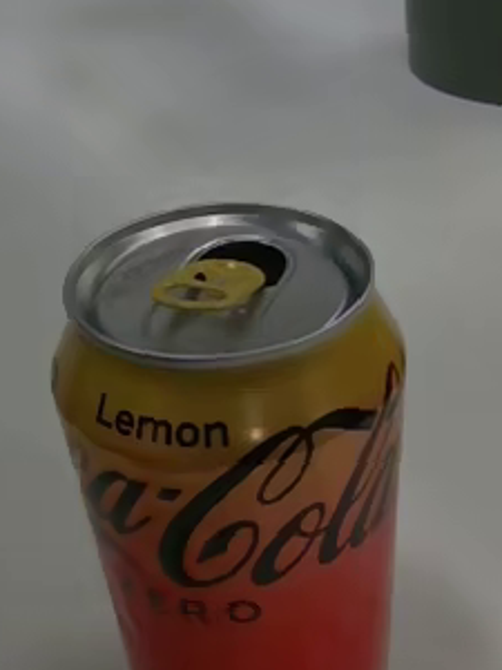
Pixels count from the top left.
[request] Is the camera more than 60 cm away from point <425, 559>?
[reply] No.
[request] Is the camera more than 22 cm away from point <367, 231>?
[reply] Yes.
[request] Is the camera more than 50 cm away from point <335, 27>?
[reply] Yes.
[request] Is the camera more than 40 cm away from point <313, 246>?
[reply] No.
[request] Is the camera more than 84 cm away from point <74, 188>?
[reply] No.
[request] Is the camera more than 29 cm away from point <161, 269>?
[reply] No.
